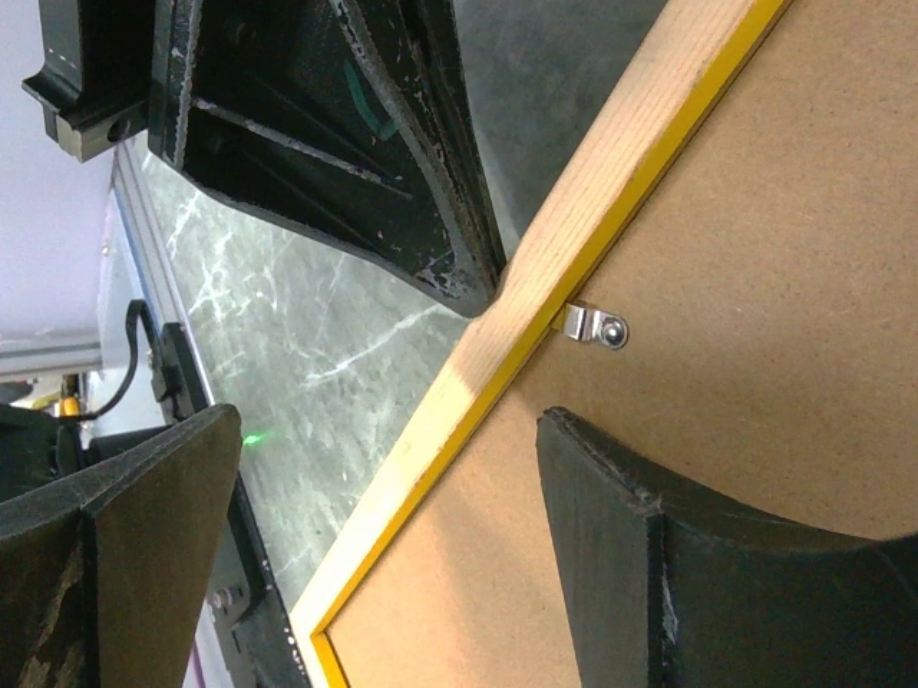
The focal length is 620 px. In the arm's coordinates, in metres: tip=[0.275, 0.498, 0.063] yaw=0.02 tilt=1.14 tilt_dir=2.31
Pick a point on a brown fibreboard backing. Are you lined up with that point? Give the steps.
Brown fibreboard backing: pixel (805, 271)
Spot straight below the gripper: (480, 404)
Offset right in the picture ~ 0.074 m
Offset up in the picture ~ 0.036 m
Picture right, in the arm's axes = (cos(yaw), sin(yaw)) = (cos(0.02), sin(0.02)) = (1.000, 0.020)
Picture up, in the arm's axes = (-sin(yaw), cos(yaw)) = (-0.020, 1.000)
Move = offset right * picture right + offset up * picture up = 0.074 * (1.000, 0.020) + 0.036 * (-0.020, 1.000) = (0.073, 0.037) m
Target = tip + move = (0.275, 0.498) + (0.073, 0.037) = (0.348, 0.535) m
Distance to move = sqrt(0.073**2 + 0.037**2) = 0.082 m
Lined up (within 0.02 m)? 0.082 >= 0.02, so no
